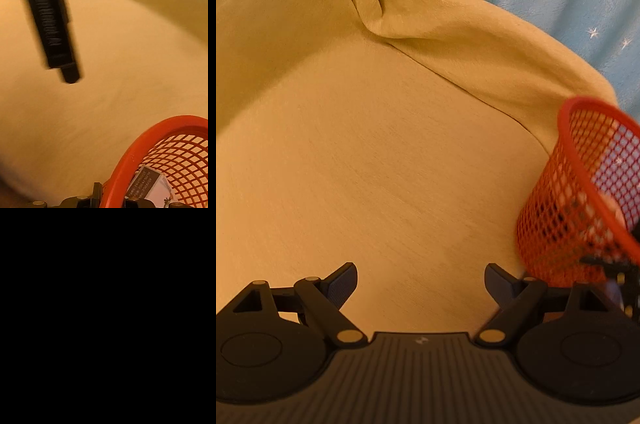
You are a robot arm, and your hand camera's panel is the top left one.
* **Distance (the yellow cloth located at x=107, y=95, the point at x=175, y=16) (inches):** 15
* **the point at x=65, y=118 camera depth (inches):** 13
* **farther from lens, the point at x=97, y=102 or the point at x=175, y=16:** point at x=175, y=16
